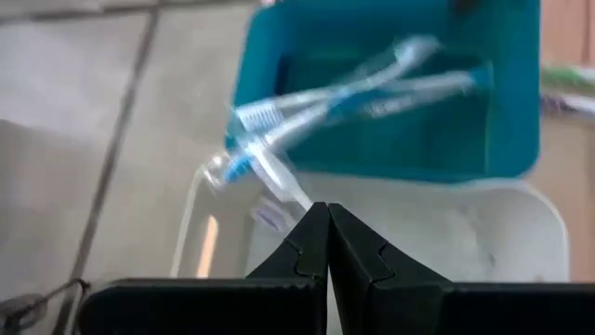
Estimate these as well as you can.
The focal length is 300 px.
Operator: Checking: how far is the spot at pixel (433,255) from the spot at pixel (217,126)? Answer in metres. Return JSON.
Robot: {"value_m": 1.24}
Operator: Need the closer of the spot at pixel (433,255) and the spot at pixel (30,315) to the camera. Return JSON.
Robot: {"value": "spot at pixel (433,255)"}
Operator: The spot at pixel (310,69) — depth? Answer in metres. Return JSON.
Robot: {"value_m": 0.29}
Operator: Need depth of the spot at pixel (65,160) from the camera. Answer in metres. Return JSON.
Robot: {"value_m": 1.64}
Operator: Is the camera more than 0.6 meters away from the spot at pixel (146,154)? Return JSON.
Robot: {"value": true}
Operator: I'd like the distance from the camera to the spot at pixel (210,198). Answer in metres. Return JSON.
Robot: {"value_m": 0.20}
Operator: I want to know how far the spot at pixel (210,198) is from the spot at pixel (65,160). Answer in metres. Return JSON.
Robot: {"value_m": 1.89}
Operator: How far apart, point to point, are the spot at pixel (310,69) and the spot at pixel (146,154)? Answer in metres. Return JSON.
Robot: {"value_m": 1.38}
